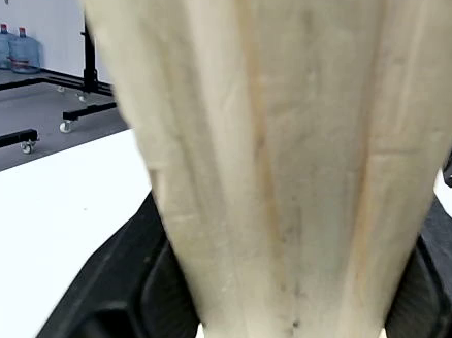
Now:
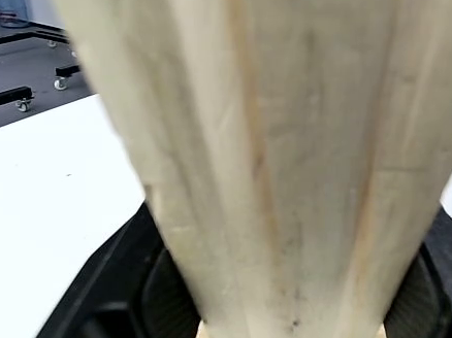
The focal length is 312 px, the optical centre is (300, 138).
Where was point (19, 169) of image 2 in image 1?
[42, 200]
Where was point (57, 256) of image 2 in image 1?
hidden
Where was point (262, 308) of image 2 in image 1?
moved
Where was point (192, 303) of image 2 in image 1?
on the gripper
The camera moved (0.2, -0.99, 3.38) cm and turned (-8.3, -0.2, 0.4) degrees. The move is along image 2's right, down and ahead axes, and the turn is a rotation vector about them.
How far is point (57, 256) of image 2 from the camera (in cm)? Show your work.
Same point in image 1: hidden, so can't triangulate
Depth by eye ≈ 22.2 cm
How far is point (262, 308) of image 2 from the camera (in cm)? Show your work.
Same point in image 1: it moved, so can't triangulate
Depth by eye ≈ 6.3 cm
